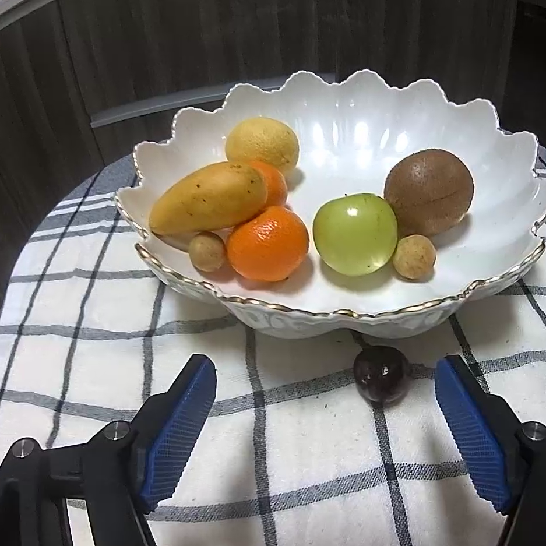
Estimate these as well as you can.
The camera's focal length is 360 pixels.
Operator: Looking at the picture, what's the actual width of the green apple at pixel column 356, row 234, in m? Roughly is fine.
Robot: 0.05 m.
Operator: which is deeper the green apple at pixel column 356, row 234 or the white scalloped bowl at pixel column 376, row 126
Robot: The white scalloped bowl.
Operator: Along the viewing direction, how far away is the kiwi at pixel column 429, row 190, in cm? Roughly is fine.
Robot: 20 cm.
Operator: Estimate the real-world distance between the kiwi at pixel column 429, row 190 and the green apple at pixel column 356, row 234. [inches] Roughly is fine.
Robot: 2 in.
